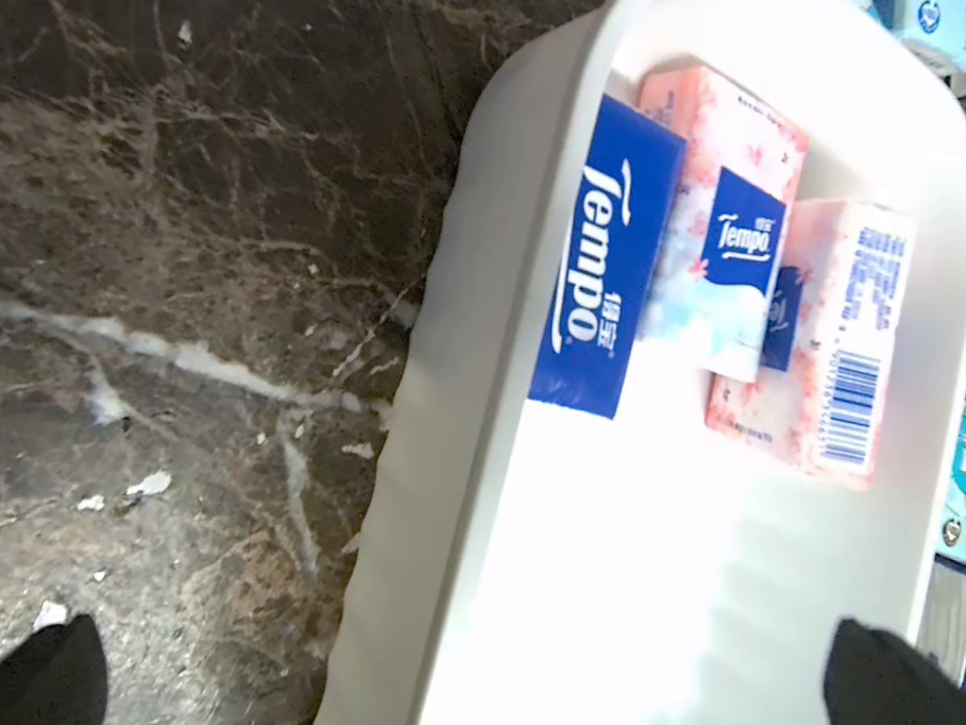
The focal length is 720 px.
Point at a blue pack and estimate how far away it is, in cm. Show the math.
Position in the image: (638, 153)
Edge pixels: (568, 407), (645, 117)
Size in the image = sqrt((645 - 568)**2 + (407 - 117)**2) = 300 px
Physical size ~ 6.9 cm
Distance from the camera = focal length * physical size / size in the image = 720 * 6.9 / 300 = 16.6 cm
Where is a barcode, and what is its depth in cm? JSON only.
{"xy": [857, 370], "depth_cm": 19.9}
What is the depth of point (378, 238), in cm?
18.1
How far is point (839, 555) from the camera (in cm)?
21.0
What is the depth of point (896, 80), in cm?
19.3
